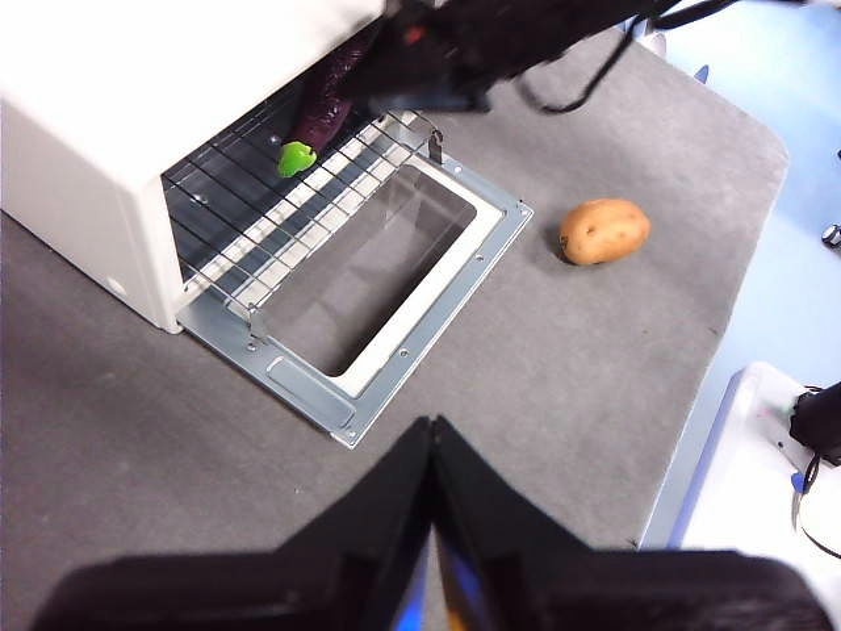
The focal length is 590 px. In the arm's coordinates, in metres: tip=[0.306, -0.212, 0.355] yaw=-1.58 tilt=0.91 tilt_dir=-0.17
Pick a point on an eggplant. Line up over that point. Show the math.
Eggplant: at (323, 111)
Going straight down, the gripper lands at: (333, 611)
Gap right in the image: about -0.043 m
Gap up in the image: about 0.343 m
Image right, in the arm's axes = (cos(yaw), sin(yaw)) = (cos(-1.58), sin(-1.58)) = (-0.009, -1.000)
Image up, in the arm's axes = (-sin(yaw), cos(yaw)) = (1.000, -0.009)
Move = gap right * image right + gap up * image up = -0.043 * (-0.009, -1.000) + 0.343 * (1.000, -0.009) = (0.343, 0.040) m
Goal = tip + move = (0.306, -0.212) + (0.343, 0.040) = (0.649, -0.172) m
Distance to move = sqrt(0.343^2 + 0.040^2) = 0.345 m
Lined up to begin with (within 0.02 m)? 0.345 >= 0.02, so no
